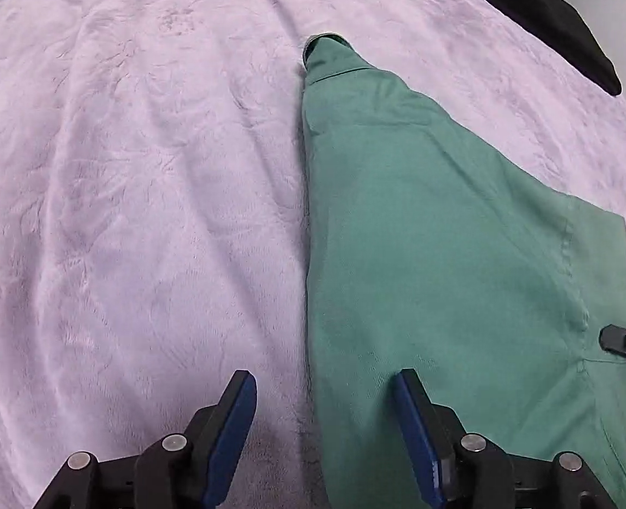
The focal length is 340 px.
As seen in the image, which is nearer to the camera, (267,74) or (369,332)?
(369,332)

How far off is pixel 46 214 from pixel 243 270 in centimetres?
12.7

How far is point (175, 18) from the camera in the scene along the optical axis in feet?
0.679

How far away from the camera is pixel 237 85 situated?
19.1 centimetres

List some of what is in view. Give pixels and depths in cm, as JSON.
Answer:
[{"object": "bed", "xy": [93, 180], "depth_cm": 16.5}]

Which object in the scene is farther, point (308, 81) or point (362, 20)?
point (362, 20)

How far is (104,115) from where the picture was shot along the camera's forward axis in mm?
178

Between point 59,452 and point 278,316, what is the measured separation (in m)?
0.139

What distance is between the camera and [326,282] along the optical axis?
0.153 m

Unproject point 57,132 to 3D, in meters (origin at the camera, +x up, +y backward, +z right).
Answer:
(0.087, -0.168, -0.171)

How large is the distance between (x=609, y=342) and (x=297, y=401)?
228 millimetres

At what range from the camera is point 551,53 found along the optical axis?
1.282 feet

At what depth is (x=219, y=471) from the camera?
0.072m

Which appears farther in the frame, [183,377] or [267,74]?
[267,74]

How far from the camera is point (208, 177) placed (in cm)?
16.8

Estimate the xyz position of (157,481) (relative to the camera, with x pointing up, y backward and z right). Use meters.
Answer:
(-0.050, -0.057, -0.036)

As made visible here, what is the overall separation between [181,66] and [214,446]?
0.716ft

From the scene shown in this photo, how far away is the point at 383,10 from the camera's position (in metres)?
0.273
